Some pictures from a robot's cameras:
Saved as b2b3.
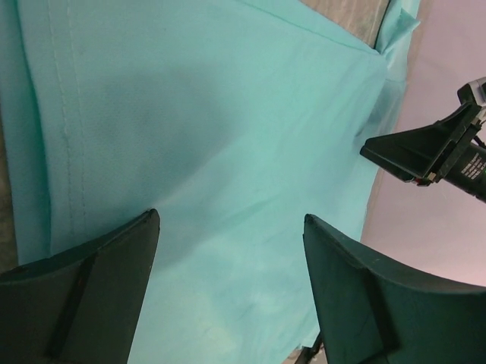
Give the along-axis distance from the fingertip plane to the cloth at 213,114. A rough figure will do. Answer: 53 mm
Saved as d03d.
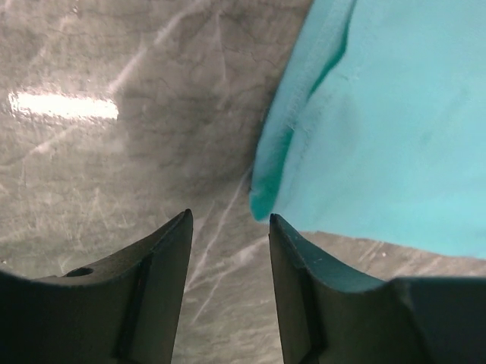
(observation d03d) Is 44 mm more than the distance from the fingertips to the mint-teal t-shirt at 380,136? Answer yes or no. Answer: No
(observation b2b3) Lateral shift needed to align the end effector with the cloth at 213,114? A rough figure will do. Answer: Left 11 mm
